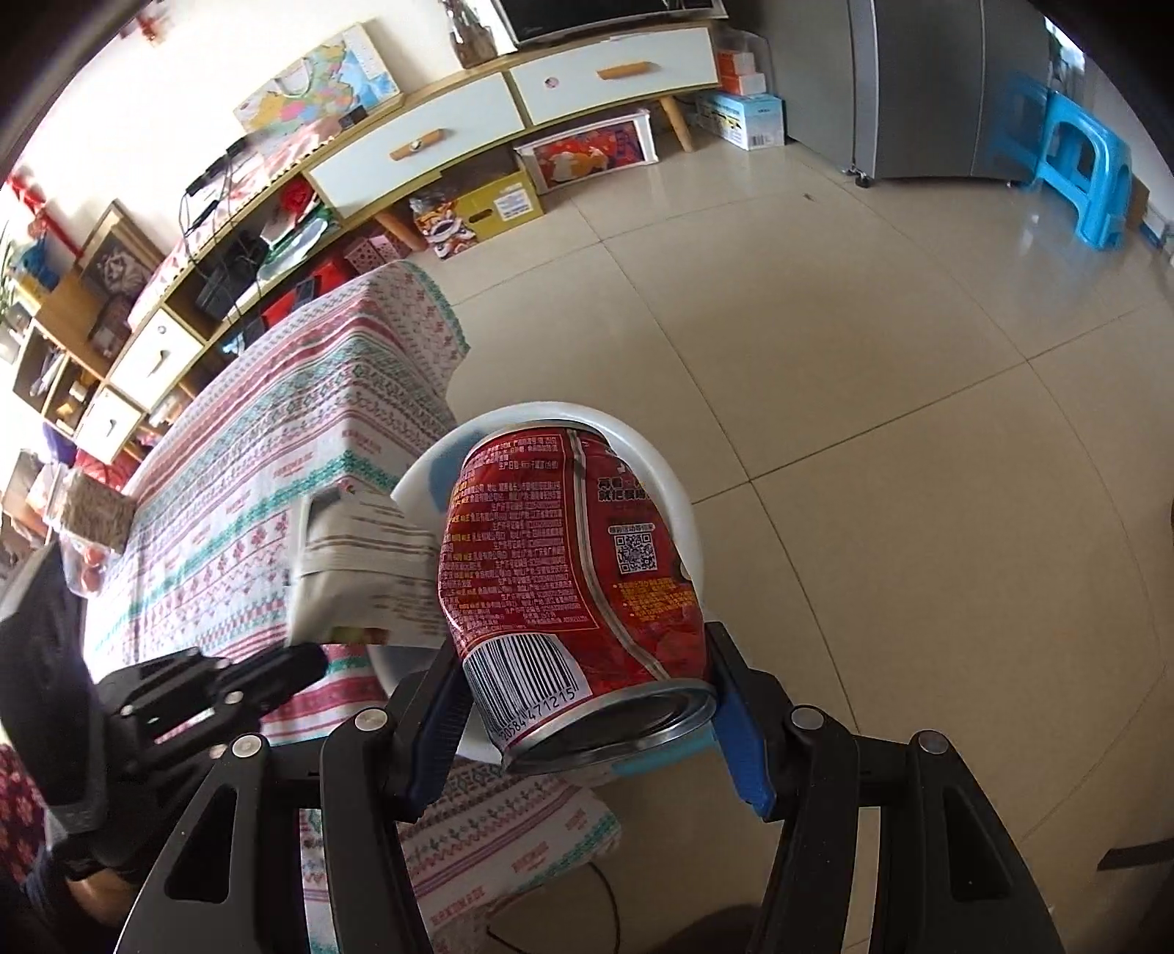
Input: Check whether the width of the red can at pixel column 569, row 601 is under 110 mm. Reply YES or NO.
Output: YES
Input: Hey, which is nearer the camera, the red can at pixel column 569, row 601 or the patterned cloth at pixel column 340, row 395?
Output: red can
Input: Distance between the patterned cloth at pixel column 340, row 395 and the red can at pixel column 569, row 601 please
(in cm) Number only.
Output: 30.1
